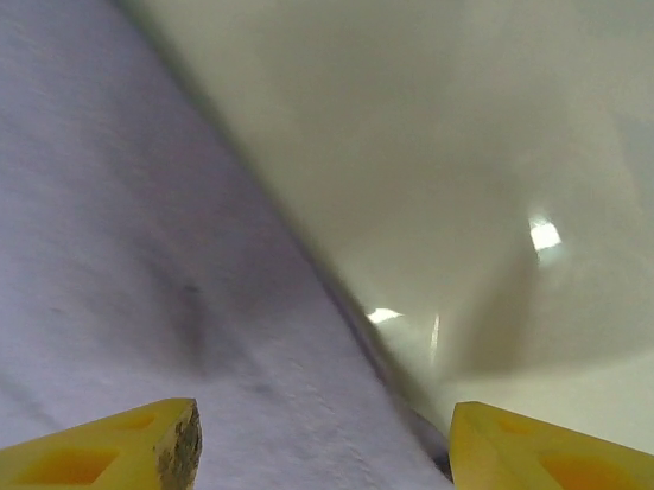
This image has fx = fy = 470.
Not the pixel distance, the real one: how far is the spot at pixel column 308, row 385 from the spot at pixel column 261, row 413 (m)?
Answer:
0.015 m.
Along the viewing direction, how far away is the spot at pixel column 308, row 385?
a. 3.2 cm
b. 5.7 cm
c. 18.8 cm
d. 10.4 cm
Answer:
d.
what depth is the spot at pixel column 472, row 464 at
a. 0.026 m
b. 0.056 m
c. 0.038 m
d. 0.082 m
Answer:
d.
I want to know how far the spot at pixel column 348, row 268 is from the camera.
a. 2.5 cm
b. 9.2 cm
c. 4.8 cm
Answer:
b.
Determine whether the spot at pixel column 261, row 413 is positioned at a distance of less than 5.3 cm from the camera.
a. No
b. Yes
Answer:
a.
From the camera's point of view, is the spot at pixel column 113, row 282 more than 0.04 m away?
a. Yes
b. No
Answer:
a.
